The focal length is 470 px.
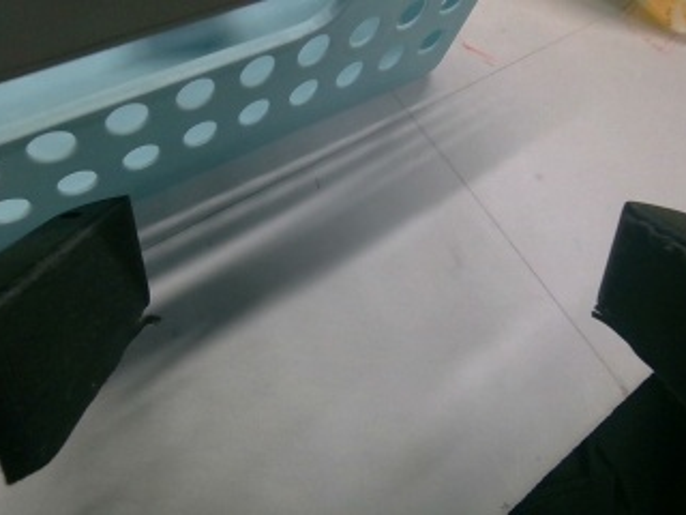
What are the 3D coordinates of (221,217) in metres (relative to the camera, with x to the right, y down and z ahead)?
(-0.034, -0.011, 0.129)

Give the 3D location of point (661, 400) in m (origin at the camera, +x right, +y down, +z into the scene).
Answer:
(0.092, 0.041, 0.133)

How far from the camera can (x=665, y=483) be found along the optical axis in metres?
0.12

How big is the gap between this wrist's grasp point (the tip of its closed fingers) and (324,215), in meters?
0.03

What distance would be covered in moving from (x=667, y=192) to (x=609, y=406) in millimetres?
83

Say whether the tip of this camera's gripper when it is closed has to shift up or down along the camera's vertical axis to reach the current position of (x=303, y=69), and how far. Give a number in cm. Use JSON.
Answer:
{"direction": "up", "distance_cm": 4.1}

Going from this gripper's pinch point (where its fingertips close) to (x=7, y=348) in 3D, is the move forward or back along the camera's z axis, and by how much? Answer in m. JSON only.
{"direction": "back", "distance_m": 0.053}

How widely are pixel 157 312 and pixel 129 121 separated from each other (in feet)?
0.16

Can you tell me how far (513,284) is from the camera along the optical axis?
0.14 metres

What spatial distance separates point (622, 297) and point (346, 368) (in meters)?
0.07

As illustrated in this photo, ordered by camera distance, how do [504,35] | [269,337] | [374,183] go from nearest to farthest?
[269,337], [374,183], [504,35]

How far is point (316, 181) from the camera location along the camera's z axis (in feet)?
0.46

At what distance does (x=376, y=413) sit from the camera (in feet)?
0.39

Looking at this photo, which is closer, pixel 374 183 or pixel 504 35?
pixel 374 183

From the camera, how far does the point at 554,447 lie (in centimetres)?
12.4

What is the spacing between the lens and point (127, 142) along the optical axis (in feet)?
0.33

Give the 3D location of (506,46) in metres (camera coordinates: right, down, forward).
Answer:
(0.062, -0.080, 0.175)

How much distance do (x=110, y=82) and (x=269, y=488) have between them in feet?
0.40

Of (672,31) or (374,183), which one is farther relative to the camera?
(672,31)

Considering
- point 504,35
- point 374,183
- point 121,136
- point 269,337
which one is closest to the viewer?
point 121,136

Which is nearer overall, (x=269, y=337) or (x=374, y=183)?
(x=269, y=337)

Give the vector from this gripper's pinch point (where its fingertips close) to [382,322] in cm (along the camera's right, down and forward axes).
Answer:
(0.7, 2.2, 2.0)

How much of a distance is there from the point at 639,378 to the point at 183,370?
0.13m

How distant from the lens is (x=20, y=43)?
0.178 feet

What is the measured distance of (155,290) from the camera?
0.391 feet

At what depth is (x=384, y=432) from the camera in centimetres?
11.7

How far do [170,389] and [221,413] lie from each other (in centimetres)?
1.4
